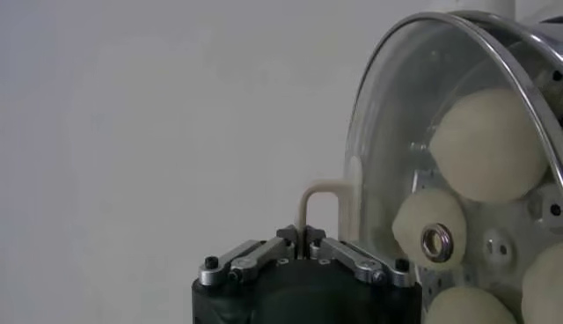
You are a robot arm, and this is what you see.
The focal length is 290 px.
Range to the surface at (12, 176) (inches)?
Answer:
Roughly 19 inches.
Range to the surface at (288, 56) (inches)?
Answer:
Roughly 19 inches.
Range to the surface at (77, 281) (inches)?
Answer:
Roughly 20 inches.
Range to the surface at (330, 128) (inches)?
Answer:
Roughly 19 inches.
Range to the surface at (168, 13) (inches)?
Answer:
Roughly 18 inches.
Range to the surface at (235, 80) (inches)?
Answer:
Roughly 19 inches.
